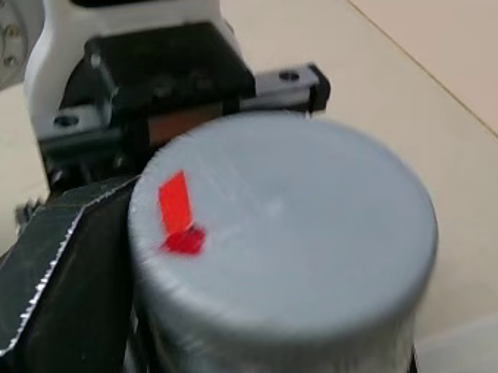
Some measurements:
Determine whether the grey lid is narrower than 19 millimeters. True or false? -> false
